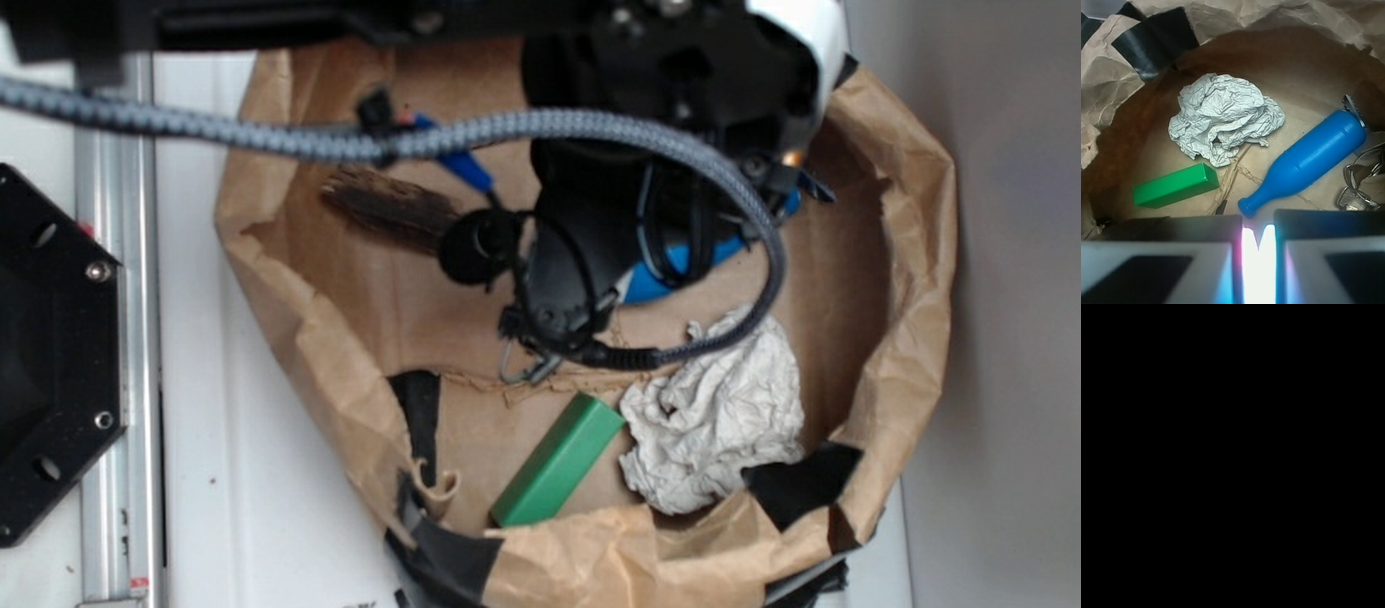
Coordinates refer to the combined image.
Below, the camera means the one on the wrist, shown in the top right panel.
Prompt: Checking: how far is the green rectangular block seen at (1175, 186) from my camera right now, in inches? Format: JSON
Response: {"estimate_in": 6.2}

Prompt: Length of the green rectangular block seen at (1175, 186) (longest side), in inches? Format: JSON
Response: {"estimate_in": 2.7}

